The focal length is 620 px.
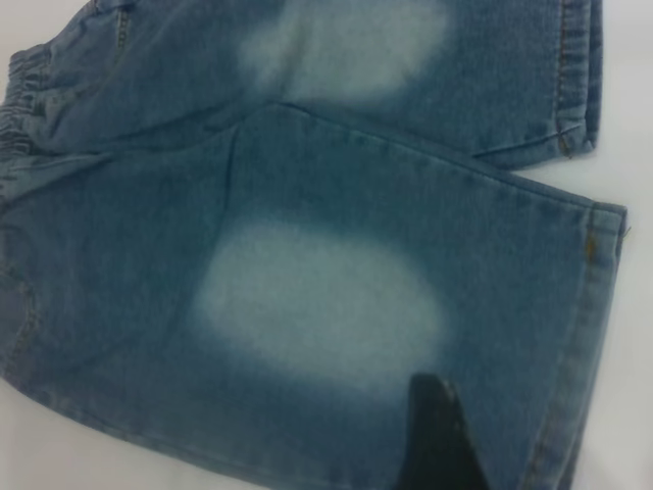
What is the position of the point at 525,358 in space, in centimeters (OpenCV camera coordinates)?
(11.0, 5.8, 33.6)

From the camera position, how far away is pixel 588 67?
1.231 ft

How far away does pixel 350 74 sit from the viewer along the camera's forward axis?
0.43m

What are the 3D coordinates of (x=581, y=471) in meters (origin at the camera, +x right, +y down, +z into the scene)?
(0.131, 0.111, 0.316)

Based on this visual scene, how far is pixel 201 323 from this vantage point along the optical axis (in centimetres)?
41.2

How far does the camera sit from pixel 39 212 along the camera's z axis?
1.622 feet

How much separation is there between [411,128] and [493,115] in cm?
5.0

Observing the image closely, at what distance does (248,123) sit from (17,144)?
22.2 centimetres

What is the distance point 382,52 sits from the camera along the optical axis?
43.0 cm

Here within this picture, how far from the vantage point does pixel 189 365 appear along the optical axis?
1.333 ft

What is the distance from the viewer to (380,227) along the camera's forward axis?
1.261 feet

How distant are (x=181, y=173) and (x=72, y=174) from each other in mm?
102

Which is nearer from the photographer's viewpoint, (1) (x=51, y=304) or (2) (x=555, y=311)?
(2) (x=555, y=311)

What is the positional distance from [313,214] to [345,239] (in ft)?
0.09

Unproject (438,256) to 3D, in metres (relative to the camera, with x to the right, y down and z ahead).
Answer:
(0.069, 0.004, 0.368)

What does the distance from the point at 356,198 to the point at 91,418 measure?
23.5 cm

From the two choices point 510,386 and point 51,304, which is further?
point 51,304

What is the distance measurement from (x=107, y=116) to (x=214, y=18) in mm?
116

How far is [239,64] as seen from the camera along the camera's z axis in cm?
46.9

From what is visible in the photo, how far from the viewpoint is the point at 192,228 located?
43.8 cm
